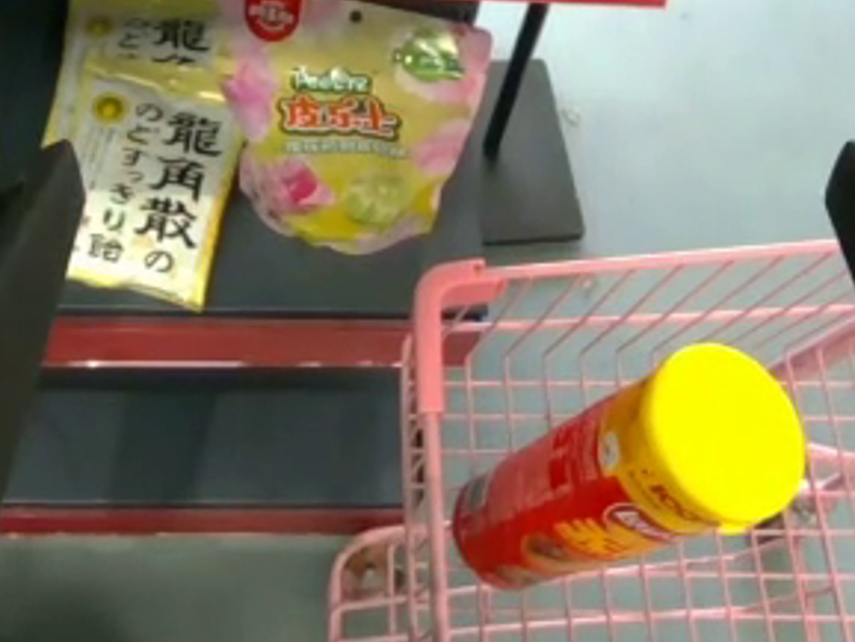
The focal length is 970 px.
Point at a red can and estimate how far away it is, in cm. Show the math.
Pixel: (634, 474)
Endpoints: (590, 406), (661, 549)
Size in the image = sqrt((661 - 590)^2 + (549 - 406)^2) = 160 px
Actual size ≈ 6.3 cm
Distance from the camera = focal length * actual size / size in the image = 970 * 6.3 / 160 = 38.2 cm
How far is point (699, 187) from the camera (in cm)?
147.4
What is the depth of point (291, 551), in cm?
111.0
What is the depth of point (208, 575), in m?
1.10
